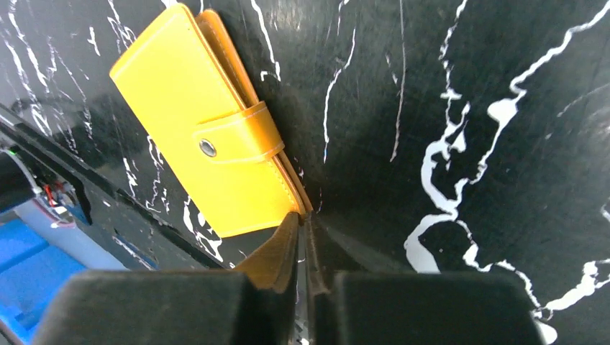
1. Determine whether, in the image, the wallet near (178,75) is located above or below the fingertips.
Above
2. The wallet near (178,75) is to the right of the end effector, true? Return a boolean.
False
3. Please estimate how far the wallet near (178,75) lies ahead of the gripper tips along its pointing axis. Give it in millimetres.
34 mm
